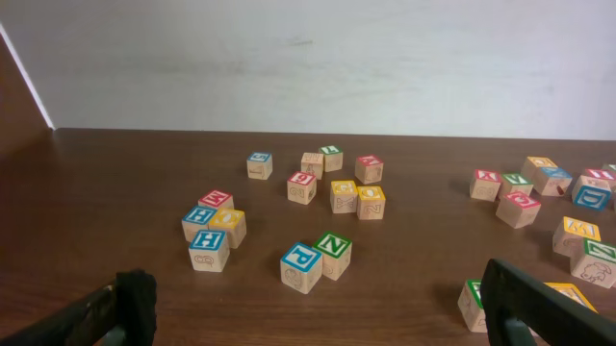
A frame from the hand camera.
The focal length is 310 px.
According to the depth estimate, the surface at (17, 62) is 22.8 in from the camera.
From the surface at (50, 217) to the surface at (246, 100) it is 13.9 in.
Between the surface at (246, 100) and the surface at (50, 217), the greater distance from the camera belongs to the surface at (246, 100).
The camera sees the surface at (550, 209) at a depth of 16.1 in.
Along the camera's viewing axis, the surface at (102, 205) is 16.3 in out.
